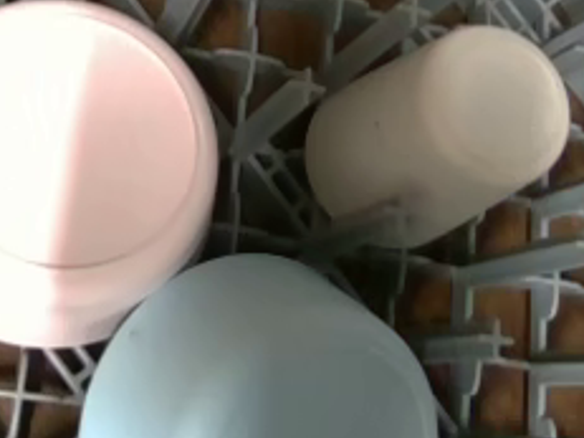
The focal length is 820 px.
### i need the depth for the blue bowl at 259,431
23.7 cm

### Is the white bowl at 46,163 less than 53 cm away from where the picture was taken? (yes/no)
Yes

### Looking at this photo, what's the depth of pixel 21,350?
30.8 cm

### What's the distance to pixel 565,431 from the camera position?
39.3 cm

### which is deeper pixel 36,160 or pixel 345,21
Pixel 345,21

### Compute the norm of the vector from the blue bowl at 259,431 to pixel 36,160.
10.3 cm

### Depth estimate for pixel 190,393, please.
23.3 cm

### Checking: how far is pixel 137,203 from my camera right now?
24.8 cm

